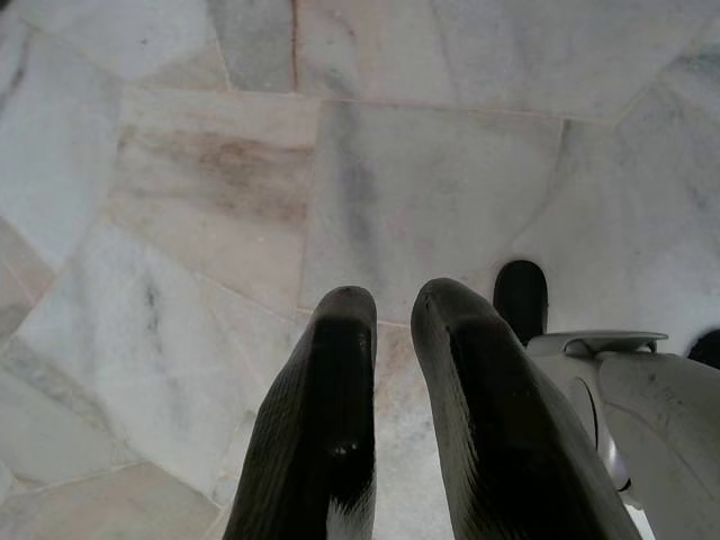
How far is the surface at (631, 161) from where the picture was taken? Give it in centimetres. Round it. 63 cm or so.
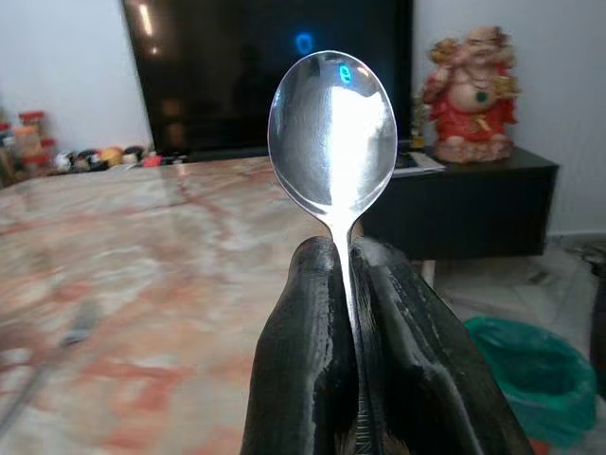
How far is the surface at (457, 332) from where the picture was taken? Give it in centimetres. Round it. 6 cm or so.
